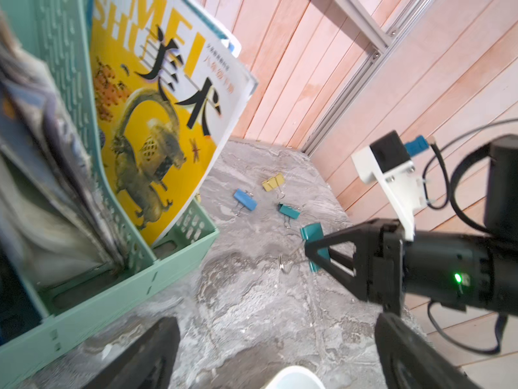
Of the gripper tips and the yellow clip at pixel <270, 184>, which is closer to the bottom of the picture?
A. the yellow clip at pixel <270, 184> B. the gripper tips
B
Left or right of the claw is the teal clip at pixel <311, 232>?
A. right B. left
A
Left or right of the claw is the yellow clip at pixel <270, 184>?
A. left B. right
A
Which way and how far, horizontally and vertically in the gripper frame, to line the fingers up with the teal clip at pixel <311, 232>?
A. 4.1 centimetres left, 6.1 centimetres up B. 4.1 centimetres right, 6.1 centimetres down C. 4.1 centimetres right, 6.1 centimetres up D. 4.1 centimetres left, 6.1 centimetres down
B
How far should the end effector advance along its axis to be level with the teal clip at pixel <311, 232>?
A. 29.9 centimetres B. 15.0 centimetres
B
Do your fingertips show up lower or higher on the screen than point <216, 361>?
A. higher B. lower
A
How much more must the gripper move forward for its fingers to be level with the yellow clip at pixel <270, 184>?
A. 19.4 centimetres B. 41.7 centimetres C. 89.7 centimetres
B
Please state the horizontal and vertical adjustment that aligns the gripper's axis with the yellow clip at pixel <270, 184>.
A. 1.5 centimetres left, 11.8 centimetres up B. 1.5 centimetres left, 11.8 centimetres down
B
